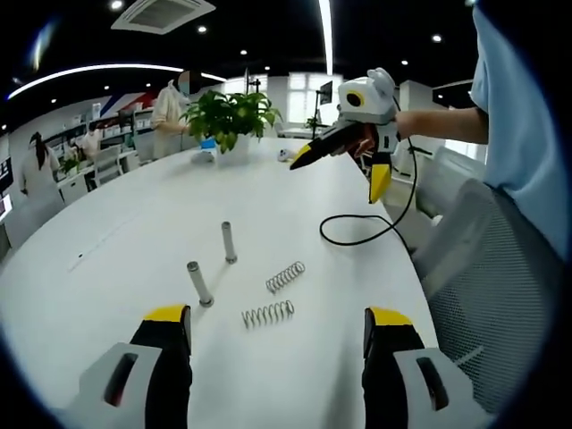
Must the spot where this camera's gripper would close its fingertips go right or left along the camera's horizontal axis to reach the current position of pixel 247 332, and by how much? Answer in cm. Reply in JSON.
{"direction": "left", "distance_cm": 3.6}

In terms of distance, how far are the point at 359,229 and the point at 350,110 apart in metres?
0.205

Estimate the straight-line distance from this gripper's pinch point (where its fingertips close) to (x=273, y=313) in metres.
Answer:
0.074

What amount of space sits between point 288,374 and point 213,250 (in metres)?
0.199

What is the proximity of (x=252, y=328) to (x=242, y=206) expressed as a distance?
0.913ft

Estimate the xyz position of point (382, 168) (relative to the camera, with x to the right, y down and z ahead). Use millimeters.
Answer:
(114, -60, 185)

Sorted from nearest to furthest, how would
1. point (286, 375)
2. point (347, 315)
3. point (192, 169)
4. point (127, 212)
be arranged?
1. point (286, 375)
2. point (347, 315)
3. point (127, 212)
4. point (192, 169)

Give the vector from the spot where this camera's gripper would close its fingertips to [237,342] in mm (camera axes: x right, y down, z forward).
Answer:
(-44, 54, 31)

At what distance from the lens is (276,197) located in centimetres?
44.2

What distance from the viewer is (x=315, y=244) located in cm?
28.4

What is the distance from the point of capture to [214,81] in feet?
13.969

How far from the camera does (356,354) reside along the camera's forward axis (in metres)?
0.133

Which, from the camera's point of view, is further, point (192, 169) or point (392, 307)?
point (192, 169)

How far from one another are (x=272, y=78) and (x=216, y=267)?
5.934 m

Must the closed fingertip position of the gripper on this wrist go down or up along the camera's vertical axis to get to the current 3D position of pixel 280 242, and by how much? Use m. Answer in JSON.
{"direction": "up", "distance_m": 0.027}

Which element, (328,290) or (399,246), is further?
(399,246)

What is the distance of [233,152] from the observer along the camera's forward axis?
70.2 centimetres

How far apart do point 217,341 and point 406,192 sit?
330.2 centimetres

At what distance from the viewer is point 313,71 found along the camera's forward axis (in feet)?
13.191

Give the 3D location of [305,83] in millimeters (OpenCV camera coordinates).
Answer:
(686, -3899, 4246)

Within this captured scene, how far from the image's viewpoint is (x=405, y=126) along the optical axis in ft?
0.725

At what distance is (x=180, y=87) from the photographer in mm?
1058

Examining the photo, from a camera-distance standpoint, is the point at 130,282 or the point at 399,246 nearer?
the point at 130,282

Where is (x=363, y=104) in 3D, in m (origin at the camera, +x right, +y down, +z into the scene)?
(0.111, -0.159, 0.200)

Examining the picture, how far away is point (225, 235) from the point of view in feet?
0.731

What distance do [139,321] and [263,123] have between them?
2.496ft

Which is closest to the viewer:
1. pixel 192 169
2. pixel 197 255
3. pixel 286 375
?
pixel 286 375
